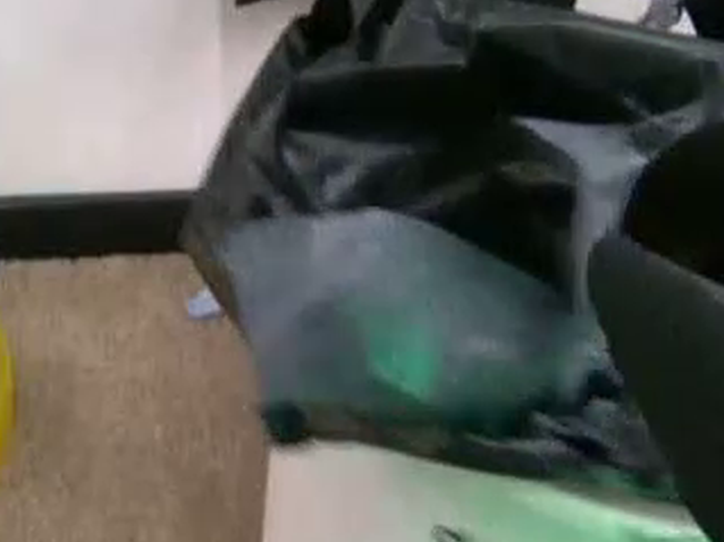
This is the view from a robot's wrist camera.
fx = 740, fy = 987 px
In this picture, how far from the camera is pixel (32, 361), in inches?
Depth: 22.0 inches.
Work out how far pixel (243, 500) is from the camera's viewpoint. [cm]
About 54.8 centimeters from the camera.
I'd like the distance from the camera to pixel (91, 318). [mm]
About 603 millimeters from the camera.
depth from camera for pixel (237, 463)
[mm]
Maybe 565 millimeters.
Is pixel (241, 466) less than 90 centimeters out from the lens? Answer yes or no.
Yes
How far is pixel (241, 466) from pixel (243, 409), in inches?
Around 1.7 inches, point to point.
